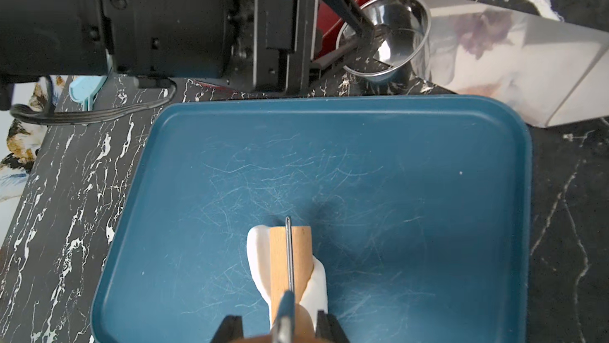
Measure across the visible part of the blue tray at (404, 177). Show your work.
Physical size ≈ 40.5 cm
Edges: (112, 243), (527, 259)
Size in pixels = √((527 - 112)² + (259 - 243)²) = 415 px
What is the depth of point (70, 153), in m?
0.498
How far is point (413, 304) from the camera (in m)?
0.183
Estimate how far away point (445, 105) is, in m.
0.210
